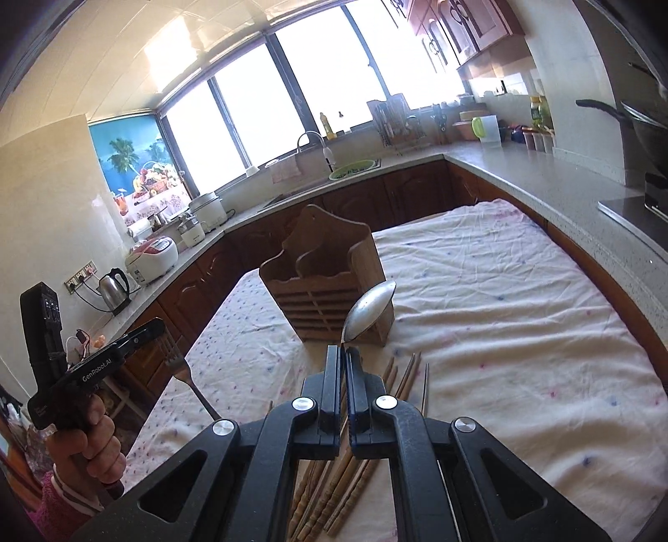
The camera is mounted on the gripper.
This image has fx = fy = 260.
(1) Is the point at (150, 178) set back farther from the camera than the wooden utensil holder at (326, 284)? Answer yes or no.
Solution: yes
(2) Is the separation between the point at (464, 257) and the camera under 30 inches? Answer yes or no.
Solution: yes
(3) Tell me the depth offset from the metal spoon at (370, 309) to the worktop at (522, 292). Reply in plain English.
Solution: The depth of the worktop at (522, 292) minus the depth of the metal spoon at (370, 309) comes out to 6.9 inches.
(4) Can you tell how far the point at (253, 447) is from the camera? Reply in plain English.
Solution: Relative to the camera, the point at (253, 447) sits at a depth of 2.4 inches.
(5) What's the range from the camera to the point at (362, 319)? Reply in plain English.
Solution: The scene depth at the point at (362, 319) is 4.6 inches.
